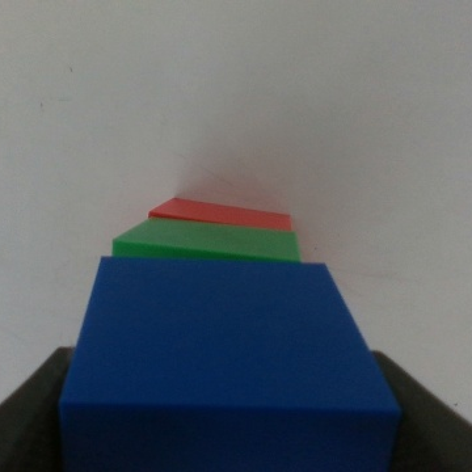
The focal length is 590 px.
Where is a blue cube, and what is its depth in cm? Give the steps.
Pixel: (224, 379)
Edges: (71, 365), (375, 365)
Span in pixels = 375 − 71 = 304 px
True span ≈ 5.3 cm
Depth = focal length × true span ÷ span in pixels = 590 × 5.3 ÷ 304 = 10.3 cm
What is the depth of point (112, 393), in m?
0.09
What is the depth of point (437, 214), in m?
0.24
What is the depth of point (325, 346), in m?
0.12
